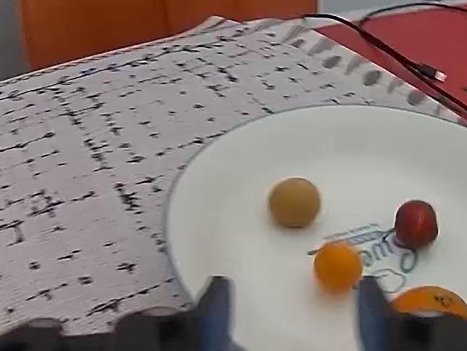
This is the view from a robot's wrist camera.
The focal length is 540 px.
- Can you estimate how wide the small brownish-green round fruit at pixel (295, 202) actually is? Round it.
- ~1 inch
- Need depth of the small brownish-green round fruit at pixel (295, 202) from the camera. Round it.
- ~11 inches
